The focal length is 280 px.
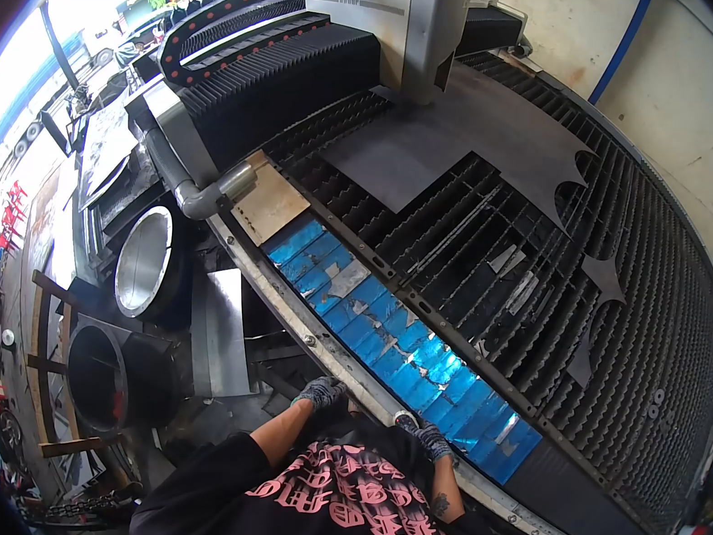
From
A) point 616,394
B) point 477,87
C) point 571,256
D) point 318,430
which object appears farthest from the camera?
point 477,87

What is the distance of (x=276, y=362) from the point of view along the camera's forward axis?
1.48 metres

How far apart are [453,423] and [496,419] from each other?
14.0 centimetres

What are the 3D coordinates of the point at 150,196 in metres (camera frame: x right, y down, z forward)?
(-1.432, -0.497, 1.496)

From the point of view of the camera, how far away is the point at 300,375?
4.793 feet

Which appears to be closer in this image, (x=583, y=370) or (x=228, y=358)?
(x=583, y=370)

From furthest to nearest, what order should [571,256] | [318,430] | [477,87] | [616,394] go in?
[477,87] → [571,256] → [616,394] → [318,430]

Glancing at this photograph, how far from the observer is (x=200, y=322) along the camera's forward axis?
1.43 meters

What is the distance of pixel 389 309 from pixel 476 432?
47.0 cm

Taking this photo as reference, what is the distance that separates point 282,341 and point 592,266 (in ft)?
5.57

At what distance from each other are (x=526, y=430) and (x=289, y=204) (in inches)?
42.90

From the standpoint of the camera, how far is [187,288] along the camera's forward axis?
57.81 inches

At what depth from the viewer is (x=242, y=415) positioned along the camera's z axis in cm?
132.7

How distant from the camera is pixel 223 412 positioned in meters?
1.34

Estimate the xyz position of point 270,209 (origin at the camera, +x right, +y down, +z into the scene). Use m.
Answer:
(-0.297, -0.200, 0.912)

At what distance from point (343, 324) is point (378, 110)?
0.99m

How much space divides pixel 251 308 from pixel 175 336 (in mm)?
722

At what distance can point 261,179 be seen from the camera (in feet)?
3.17

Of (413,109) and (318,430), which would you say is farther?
(413,109)

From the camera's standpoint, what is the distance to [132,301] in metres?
1.26

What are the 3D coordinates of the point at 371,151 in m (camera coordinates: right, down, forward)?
(0.058, -0.469, 1.054)

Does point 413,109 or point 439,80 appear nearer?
point 439,80

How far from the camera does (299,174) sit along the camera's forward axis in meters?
1.03
